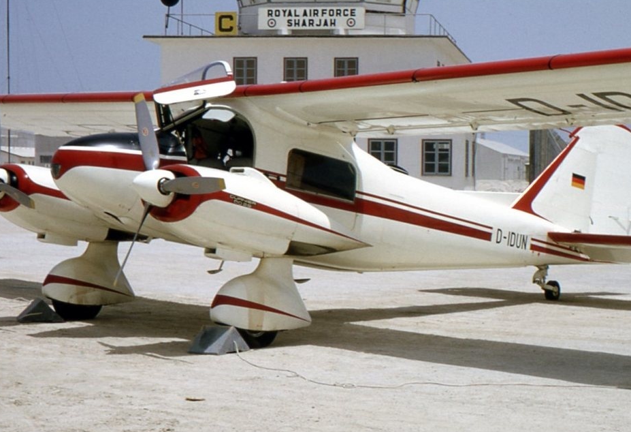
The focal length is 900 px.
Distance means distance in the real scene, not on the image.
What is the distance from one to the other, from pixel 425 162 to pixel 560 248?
25.3m

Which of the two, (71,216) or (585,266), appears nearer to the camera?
(71,216)

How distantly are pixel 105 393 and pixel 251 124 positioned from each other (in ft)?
12.4

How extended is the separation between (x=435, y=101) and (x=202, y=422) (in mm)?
4604

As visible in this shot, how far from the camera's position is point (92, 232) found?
35.6 feet

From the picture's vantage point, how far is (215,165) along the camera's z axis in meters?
9.25

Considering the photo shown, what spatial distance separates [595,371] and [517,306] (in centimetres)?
478

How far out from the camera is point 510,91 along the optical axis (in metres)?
8.44

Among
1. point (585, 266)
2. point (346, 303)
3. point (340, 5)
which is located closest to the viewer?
point (346, 303)

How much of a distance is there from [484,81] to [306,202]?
2403 mm

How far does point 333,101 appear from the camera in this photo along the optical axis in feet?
30.2

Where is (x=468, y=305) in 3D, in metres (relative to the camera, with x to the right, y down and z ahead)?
(2.16, 1.26, 12.63)

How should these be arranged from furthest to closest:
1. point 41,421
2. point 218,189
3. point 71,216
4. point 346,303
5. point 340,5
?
point 340,5 → point 346,303 → point 71,216 → point 218,189 → point 41,421

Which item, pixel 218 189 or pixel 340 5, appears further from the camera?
pixel 340 5

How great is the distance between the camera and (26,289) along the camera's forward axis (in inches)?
516

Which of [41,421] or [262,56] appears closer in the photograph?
[41,421]

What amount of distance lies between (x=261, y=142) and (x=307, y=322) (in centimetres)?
193

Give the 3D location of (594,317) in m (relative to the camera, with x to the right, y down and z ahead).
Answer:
(3.57, 1.29, 11.42)

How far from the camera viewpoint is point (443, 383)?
7165 millimetres

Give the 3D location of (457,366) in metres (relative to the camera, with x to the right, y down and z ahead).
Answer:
(1.27, 1.34, 7.95)

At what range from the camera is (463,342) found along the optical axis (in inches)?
369

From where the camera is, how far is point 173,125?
9210mm

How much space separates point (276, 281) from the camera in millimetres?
9165
